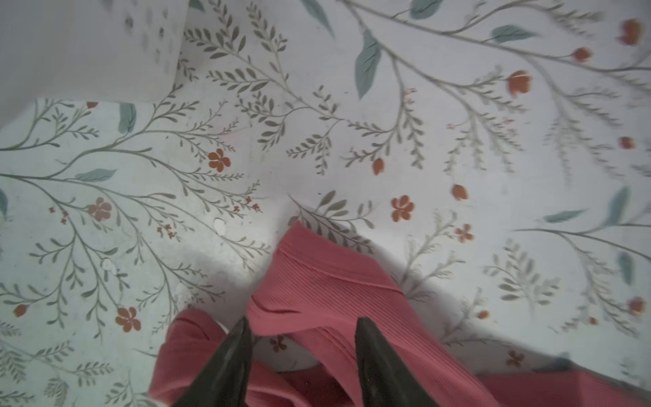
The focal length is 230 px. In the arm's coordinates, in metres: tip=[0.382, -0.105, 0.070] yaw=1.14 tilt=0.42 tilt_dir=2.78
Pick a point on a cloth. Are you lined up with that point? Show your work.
Cloth: pixel (324, 286)
Spot straight below the gripper: (308, 293)
Error right in the picture ≈ 0.009 m
Error up in the picture ≈ 0.004 m
Picture right, in the arm's axes = (cos(yaw), sin(yaw)) = (cos(1.14), sin(1.14)) = (0.418, 0.909)
Picture up, in the arm's axes = (-sin(yaw), cos(yaw)) = (-0.909, 0.418)
Move = error right · picture right + error up · picture up = 0.009 · (0.418, 0.909) + 0.004 · (-0.909, 0.418) = (0.000, 0.010) m
Goal = tip + move = (0.382, -0.105) + (0.000, 0.010) = (0.382, -0.095) m
Length of the move = √(0.000² + 0.010²) = 0.010 m
Lined up (within 0.02 m)? 0.010 < 0.02, so yes
